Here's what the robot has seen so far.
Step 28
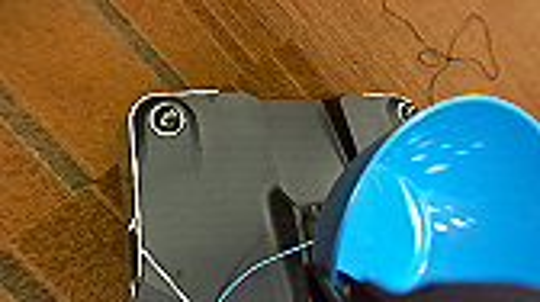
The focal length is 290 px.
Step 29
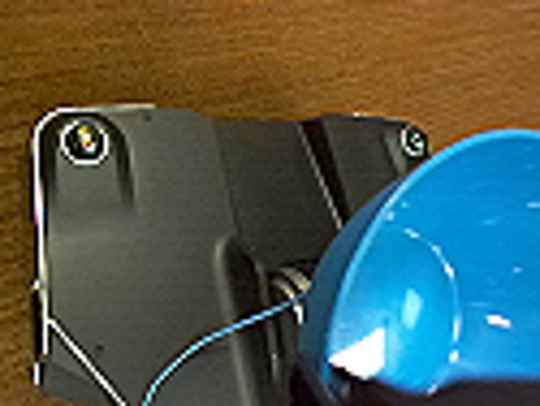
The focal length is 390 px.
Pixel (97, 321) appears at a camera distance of 40.0 centimeters.
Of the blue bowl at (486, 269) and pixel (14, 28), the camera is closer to the blue bowl at (486, 269).
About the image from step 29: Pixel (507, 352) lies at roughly 20.2 centimeters from the camera.
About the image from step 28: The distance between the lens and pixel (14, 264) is 57.4 centimeters.
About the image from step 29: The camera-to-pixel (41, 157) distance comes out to 43.6 centimeters.
